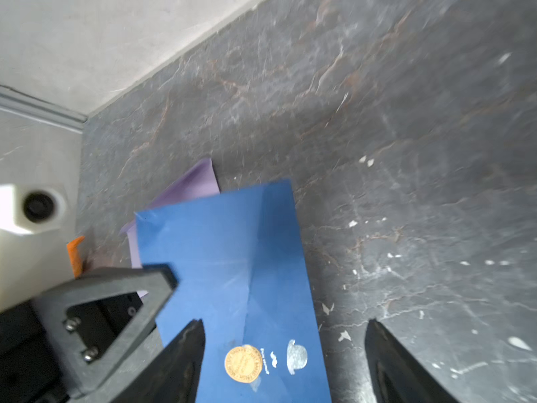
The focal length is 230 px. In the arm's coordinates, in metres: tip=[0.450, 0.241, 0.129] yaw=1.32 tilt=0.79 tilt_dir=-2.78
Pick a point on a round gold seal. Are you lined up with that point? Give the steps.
Round gold seal: at (244, 361)
Going straight down, the gripper lands at: (356, 286)
Gap right in the image ~ -0.057 m
Gap up in the image ~ -0.039 m
Image right, in the arm's axes = (cos(yaw), sin(yaw)) = (cos(1.32), sin(1.32)) = (0.248, 0.969)
Image up, in the arm's axes = (-sin(yaw), cos(yaw)) = (-0.969, 0.248)
Move = gap right * image right + gap up * image up = -0.057 * (0.248, 0.969) + (-0.039) * (-0.969, 0.248) = (0.024, -0.065) m
New position = tip + move = (0.450, 0.241) + (0.024, -0.065) = (0.474, 0.176) m
Length of the move = sqrt(0.024**2 + (-0.065)**2) = 0.069 m
Lined up (within 0.02 m)? 0.069 >= 0.02, so no
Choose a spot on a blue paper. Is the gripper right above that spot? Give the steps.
Blue paper: at (226, 239)
Going straight down, the gripper lands at: (356, 286)
Gap right in the image ~ -0.056 m
Gap up in the image ~ 0.035 m
Image right, in the arm's axes = (cos(yaw), sin(yaw)) = (cos(1.32), sin(1.32)) = (0.248, 0.969)
Image up, in the arm's axes = (-sin(yaw), cos(yaw)) = (-0.969, 0.248)
Move = gap right * image right + gap up * image up = -0.056 * (0.248, 0.969) + 0.035 * (-0.969, 0.248) = (-0.048, -0.046) m
New position = tip + move = (0.450, 0.241) + (-0.048, -0.046) = (0.402, 0.195) m
Length of the move = sqrt((-0.048)**2 + (-0.046)**2) = 0.066 m
Lined up (within 0.02 m)? 0.066 >= 0.02, so no
